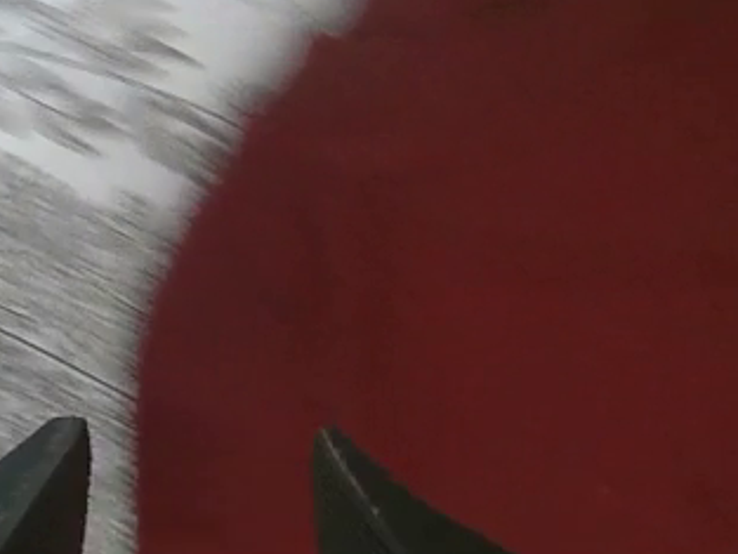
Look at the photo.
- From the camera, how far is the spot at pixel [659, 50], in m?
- ~0.200 metres
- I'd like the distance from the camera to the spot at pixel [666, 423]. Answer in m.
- ~0.216 metres
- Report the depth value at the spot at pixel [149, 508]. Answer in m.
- ~0.218 metres
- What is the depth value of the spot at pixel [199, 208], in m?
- ~0.203 metres
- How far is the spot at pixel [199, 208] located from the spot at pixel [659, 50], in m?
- ~0.099 metres
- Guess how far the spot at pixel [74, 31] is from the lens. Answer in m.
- ~0.193 metres
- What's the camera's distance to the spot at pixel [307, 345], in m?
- ~0.209 metres
